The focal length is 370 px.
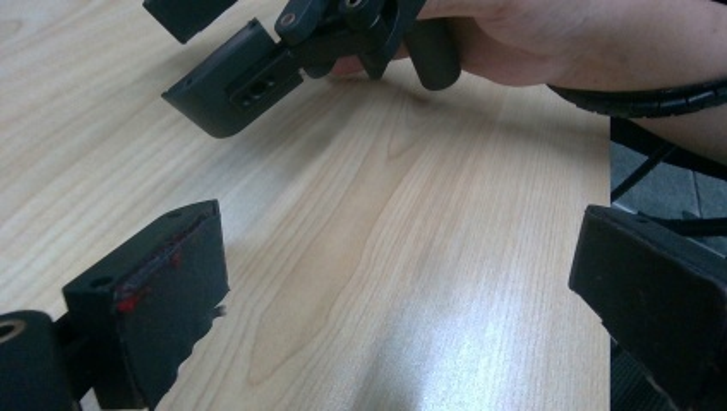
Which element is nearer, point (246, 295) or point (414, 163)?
point (246, 295)

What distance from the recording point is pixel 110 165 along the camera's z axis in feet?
0.543

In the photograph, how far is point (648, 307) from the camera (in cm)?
7.1

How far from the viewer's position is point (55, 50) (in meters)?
0.202

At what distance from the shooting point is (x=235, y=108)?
122mm

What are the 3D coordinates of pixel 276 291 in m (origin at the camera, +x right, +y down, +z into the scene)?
(-0.033, 0.034, 0.147)

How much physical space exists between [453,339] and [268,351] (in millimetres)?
72

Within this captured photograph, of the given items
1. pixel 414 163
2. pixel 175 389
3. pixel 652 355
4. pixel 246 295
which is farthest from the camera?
pixel 414 163

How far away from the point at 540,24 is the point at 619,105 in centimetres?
8.2

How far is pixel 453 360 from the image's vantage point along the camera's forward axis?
0.471 ft

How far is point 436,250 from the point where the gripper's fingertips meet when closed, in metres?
0.068

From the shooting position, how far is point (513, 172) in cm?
22.1

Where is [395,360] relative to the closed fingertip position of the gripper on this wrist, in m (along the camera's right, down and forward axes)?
(0.002, 0.052, 0.027)

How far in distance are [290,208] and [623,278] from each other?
130 mm

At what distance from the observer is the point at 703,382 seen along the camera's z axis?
0.062m

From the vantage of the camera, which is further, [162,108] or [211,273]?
[162,108]

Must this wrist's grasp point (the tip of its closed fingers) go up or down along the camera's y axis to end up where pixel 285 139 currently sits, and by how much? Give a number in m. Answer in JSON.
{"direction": "up", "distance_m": 0.041}

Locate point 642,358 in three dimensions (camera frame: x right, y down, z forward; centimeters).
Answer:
(5.6, 3.1, 7.3)

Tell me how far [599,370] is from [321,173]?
150mm

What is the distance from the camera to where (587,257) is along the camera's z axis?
0.286 feet

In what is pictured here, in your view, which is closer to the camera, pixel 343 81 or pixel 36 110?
pixel 36 110

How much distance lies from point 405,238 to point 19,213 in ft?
0.519

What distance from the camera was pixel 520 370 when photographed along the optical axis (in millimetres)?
146

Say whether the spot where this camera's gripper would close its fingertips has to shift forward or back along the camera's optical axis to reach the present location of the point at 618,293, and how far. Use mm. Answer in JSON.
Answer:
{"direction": "back", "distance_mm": 34}

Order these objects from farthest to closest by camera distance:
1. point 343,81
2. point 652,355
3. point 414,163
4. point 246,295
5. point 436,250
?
1. point 343,81
2. point 414,163
3. point 436,250
4. point 246,295
5. point 652,355

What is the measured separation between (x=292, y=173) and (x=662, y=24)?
19.3 centimetres

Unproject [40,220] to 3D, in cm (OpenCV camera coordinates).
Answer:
(-12.6, 0.6, 14.4)
